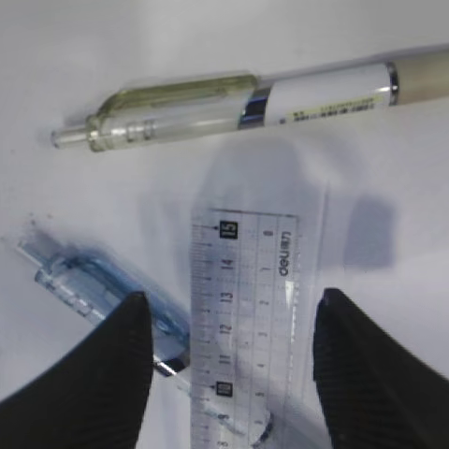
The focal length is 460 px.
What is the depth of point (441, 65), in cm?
11.9
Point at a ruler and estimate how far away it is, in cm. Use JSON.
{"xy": [244, 252], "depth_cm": 12.6}
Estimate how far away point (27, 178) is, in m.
0.140
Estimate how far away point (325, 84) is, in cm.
12.2
